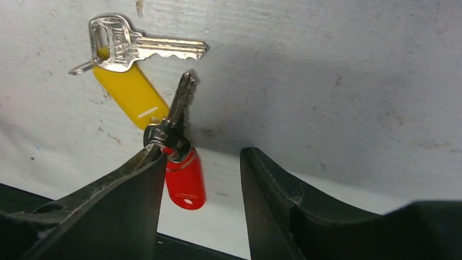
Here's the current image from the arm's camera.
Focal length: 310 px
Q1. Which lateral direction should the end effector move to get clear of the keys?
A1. right

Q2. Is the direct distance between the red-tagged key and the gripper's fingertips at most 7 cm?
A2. yes

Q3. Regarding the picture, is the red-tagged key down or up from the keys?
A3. down

